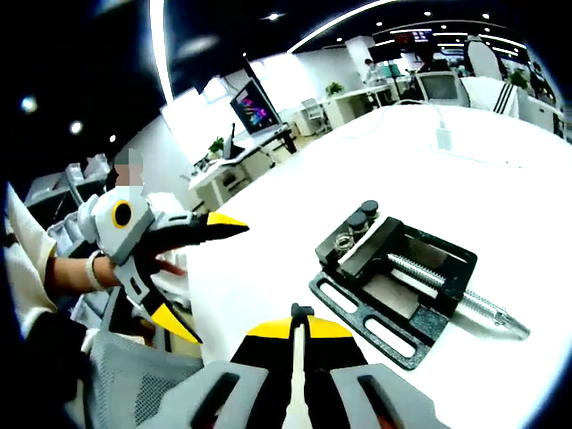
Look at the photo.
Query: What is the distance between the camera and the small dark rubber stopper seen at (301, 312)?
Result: 12.2 cm
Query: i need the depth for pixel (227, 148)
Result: 74.6 cm
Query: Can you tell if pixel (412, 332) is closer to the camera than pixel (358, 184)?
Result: yes
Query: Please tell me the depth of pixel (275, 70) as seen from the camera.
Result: 333.9 cm
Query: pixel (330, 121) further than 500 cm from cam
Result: no
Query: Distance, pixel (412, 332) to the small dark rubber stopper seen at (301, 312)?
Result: 9.5 cm
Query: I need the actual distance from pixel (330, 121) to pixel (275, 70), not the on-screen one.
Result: 196.3 cm
